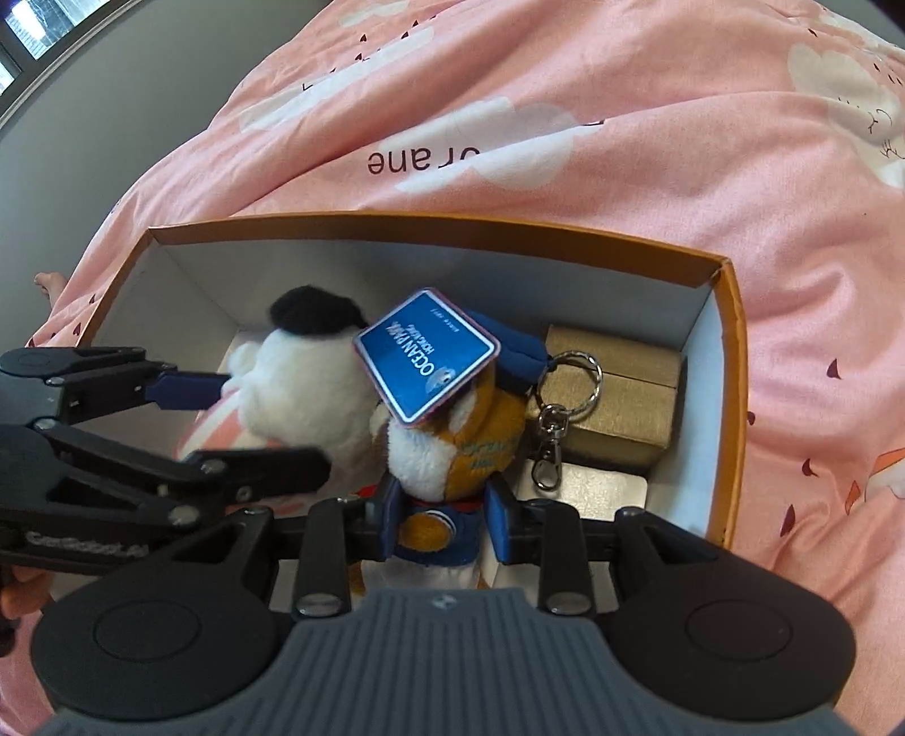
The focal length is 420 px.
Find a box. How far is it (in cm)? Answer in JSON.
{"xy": [196, 287], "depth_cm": 24.9}
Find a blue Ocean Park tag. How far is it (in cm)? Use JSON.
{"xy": [425, 349], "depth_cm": 12.9}
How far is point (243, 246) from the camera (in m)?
0.196
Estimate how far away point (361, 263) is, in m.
0.181
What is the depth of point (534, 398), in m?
0.163
